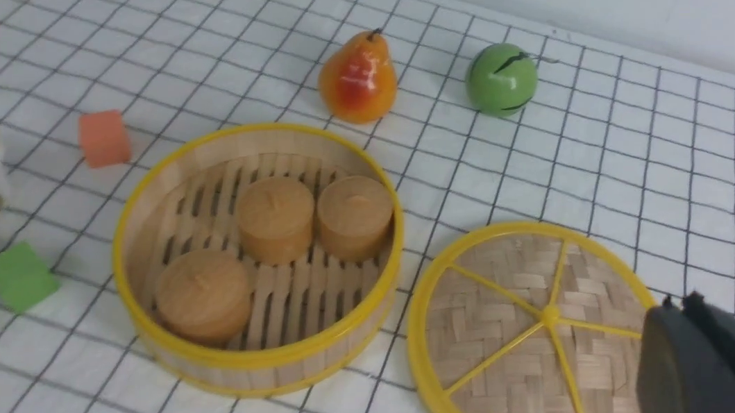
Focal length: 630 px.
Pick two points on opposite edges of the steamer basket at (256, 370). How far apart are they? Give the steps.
True span: about 23.5 cm
Edges: (208, 135), (320, 380)
Span in pixels = sqrt((320 - 208)^2 + (380 - 135)^2) = 269 px
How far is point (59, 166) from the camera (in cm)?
60.8
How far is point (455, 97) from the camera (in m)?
0.712
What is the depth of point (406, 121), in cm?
68.2
